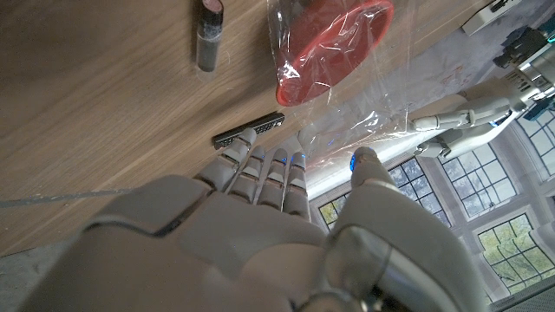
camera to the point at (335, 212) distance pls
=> 75.0 centimetres
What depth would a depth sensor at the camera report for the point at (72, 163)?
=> 23.4 centimetres
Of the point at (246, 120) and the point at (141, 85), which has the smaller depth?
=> the point at (141, 85)
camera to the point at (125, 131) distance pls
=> 23.5 centimetres
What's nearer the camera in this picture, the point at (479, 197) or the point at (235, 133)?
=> the point at (235, 133)
